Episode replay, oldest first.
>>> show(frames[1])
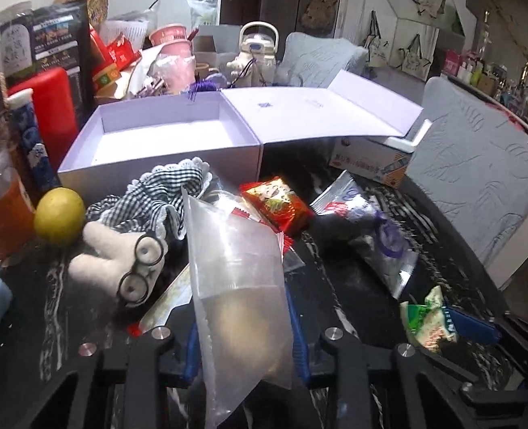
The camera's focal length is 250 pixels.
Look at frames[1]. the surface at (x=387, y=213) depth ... 298 mm
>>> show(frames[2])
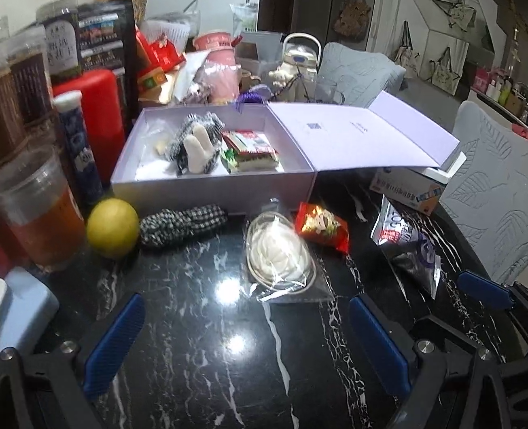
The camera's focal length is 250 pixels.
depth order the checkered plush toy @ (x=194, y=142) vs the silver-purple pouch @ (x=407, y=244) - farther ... The checkered plush toy
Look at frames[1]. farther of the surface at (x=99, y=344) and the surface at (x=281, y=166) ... The surface at (x=281, y=166)
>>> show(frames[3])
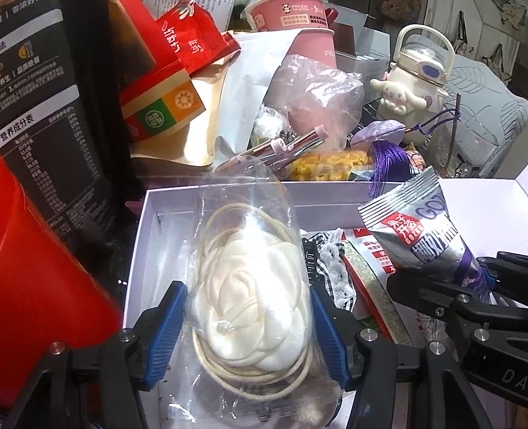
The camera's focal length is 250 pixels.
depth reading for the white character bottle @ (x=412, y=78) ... 264 mm
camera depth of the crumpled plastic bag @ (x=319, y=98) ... 138 mm
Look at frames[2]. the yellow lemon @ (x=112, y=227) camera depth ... 191 mm
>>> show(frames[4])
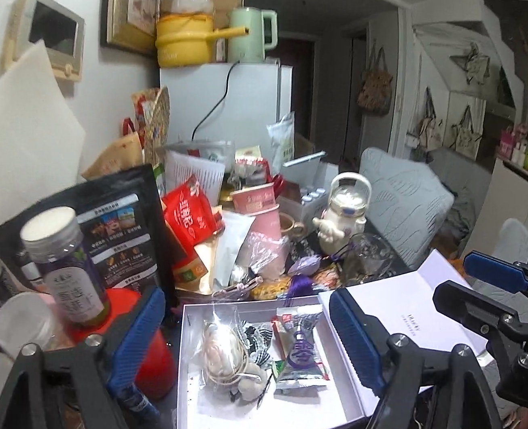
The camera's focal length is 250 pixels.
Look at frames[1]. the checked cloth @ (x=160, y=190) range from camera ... 188 mm
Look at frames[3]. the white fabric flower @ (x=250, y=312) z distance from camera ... 92 mm
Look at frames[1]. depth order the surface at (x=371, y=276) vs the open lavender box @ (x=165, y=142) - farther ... The open lavender box @ (x=165, y=142)
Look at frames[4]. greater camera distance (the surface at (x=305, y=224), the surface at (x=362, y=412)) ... The surface at (x=305, y=224)
